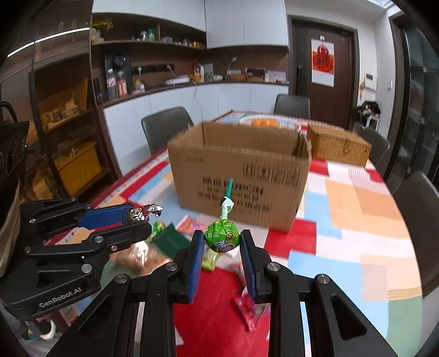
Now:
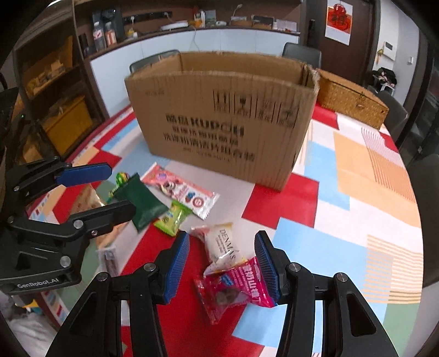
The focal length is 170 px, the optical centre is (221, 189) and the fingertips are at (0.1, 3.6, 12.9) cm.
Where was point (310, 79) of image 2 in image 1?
[304, 147]
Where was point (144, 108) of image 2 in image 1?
[183, 171]
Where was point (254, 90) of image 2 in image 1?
[271, 164]
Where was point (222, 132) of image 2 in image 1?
[247, 192]
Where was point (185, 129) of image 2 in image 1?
[218, 189]
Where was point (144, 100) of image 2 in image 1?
[185, 165]
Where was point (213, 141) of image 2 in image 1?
[239, 199]
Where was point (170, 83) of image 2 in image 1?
[211, 155]
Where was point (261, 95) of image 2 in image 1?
[276, 167]
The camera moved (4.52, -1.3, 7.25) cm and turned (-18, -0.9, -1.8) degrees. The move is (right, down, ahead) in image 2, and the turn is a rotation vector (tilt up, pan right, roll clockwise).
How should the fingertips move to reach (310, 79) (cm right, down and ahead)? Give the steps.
In image 1: (304, 147)
Lens distortion: too large to triangulate
Estimated depth ≈ 15.2 cm
Right of the camera ≈ 10.6 cm
Down from the camera ≈ -13.2 cm
Offset = (right, down, depth) − fingertips = (10.6, -13.2, 15.2) − (0.1, 3.6, 12.9) = (10.5, -16.8, 2.3) cm
Would closing now pinch that exact spot? no
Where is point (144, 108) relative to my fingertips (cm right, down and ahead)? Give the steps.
In image 1: (183, 171)
Lens distortion: too large to triangulate
Estimated depth ≈ 19.5 cm
Right of the camera ≈ -10.5 cm
Down from the camera ≈ -11.0 cm
Offset = (right, down, depth) − fingertips = (-10.5, -11.0, 19.5) − (0.1, 3.6, 12.9) = (-10.6, -14.6, 6.6) cm
Would closing now pinch that exact spot? no
